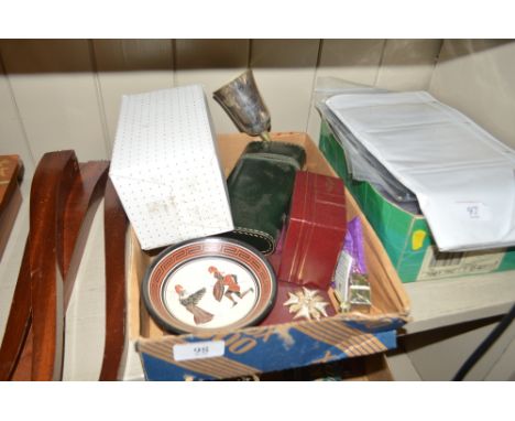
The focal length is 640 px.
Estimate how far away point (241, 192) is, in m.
0.778
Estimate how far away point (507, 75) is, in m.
0.796
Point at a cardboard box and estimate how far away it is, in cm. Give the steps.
Pixel: (275, 336)
Edge pixels: (134, 343), (401, 283)
Size in pixels = sqrt((401 - 134)^2 + (343 - 283)^2) = 274 px
Physical size ≈ 28.5 cm
Depth = focal length * physical size / size in pixels = 640 * 28.5 / 274 = 66.6 cm
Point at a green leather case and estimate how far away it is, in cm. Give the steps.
Pixel: (263, 191)
Edge pixels: (250, 244), (275, 142)
Size in pixels = sqrt((275 - 250)^2 + (244 - 142)^2) = 105 px
Physical size ≈ 12.9 cm
Depth = focal length * physical size / size in pixels = 640 * 12.9 / 105 = 78.6 cm
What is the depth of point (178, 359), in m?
0.642
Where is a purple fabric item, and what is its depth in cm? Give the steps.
Pixel: (355, 246)
Edge pixels: (352, 219), (359, 272)
Size in pixels = sqrt((359 - 352)^2 + (272 - 219)^2) = 53 px
Physical size ≈ 6.2 cm
Depth = focal length * physical size / size in pixels = 640 * 6.2 / 53 = 74.9 cm
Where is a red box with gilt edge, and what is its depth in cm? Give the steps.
Pixel: (314, 230)
Edge pixels: (305, 284), (322, 175)
Size in pixels = sqrt((322 - 305)^2 + (284 - 175)^2) = 110 px
Physical size ≈ 12.7 cm
Depth = focal length * physical size / size in pixels = 640 * 12.7 / 110 = 73.9 cm
